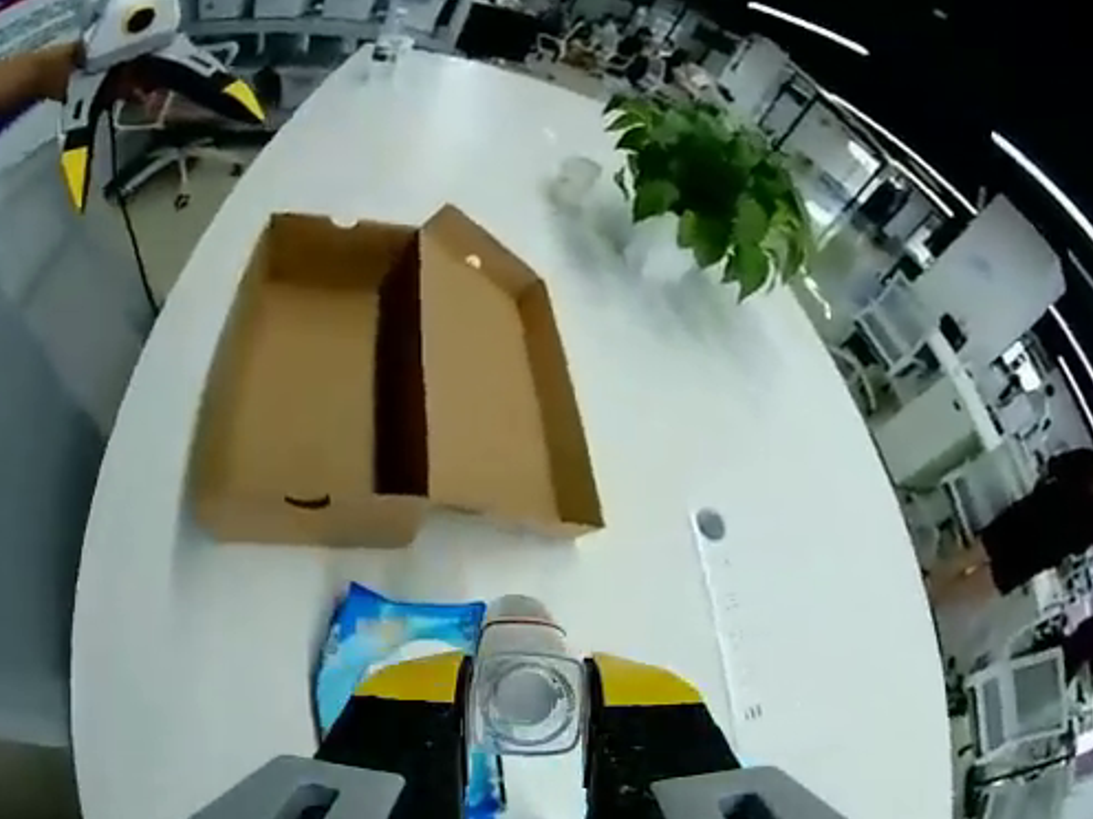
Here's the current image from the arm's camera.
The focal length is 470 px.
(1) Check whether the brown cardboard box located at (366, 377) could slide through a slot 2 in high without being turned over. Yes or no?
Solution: No.
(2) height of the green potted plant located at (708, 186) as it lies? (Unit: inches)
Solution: 11.0 in.
